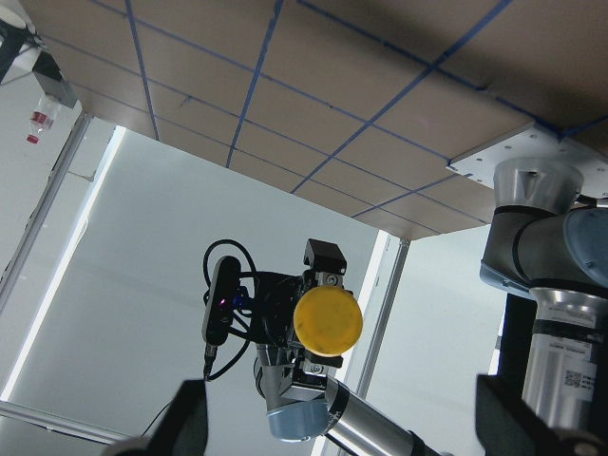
Advance the TCP 0.3 meters along its approach direction: would it remain short of the yellow cap at (328,318)? (Y/N)
Answer:
N
